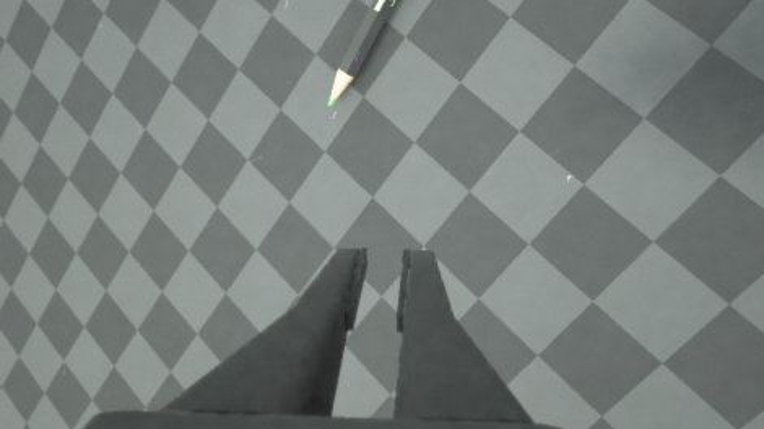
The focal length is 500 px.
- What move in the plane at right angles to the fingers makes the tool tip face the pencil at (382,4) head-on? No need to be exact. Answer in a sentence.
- I'd say 12 mm left and 58 mm up.
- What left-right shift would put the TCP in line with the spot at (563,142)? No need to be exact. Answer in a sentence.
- My estimate is 73 mm right.
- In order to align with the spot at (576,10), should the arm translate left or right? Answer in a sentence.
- That's right.
